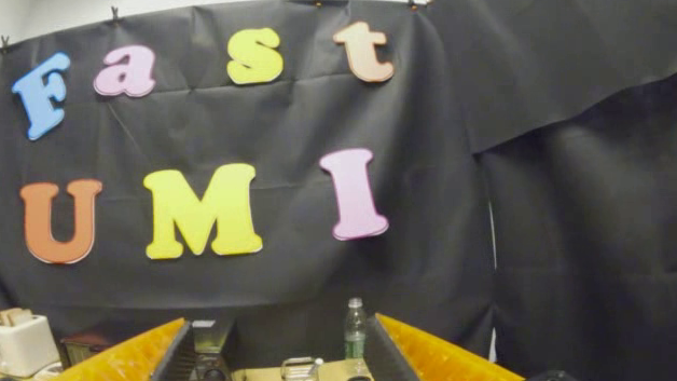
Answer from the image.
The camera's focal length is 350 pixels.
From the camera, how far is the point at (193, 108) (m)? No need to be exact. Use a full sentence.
The distance from the camera to the point at (193, 108) is 1.04 m.
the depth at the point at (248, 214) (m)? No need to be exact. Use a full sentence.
The camera's distance to the point at (248, 214) comes out to 1.01 m.
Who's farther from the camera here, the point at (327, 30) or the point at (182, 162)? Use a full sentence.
Between the point at (327, 30) and the point at (182, 162), the greater distance from the camera belongs to the point at (327, 30).
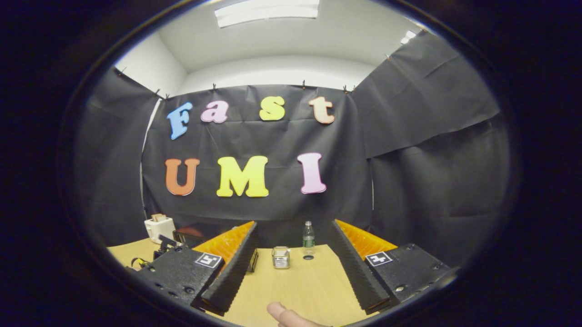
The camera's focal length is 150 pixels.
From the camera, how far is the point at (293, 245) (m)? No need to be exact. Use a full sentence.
The distance from the camera to the point at (293, 245) is 0.84 m.
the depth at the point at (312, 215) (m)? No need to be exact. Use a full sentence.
The camera's distance to the point at (312, 215) comes out to 0.92 m.
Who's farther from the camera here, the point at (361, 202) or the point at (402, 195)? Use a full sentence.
Between the point at (361, 202) and the point at (402, 195), the greater distance from the camera belongs to the point at (361, 202).
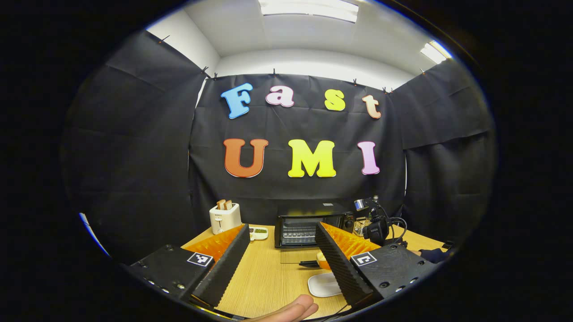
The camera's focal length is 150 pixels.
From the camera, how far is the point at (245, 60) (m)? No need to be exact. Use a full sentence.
The distance from the camera to the point at (245, 60) is 1.07 m.
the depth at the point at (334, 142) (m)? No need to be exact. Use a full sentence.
The camera's distance to the point at (334, 142) comes out to 0.98 m.
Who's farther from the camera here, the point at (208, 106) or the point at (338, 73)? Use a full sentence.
Between the point at (208, 106) and the point at (338, 73), the greater distance from the camera belongs to the point at (338, 73).
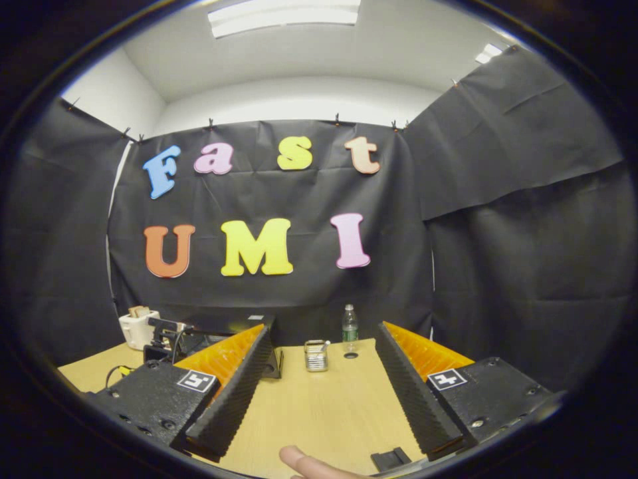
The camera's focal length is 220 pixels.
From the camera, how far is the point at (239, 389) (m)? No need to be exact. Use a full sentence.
The distance from the camera to the point at (239, 389) is 0.07 m.
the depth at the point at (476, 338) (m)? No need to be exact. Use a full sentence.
The camera's distance to the point at (476, 338) comes out to 0.63 m.
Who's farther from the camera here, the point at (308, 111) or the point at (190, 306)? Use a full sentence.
Between the point at (308, 111) and the point at (190, 306), the greater distance from the camera belongs to the point at (308, 111).
